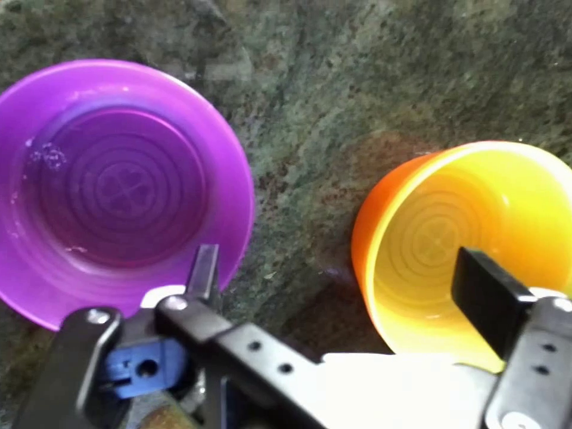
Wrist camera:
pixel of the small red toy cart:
not in view
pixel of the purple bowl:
x=106, y=179
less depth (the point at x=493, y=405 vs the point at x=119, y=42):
the point at x=493, y=405
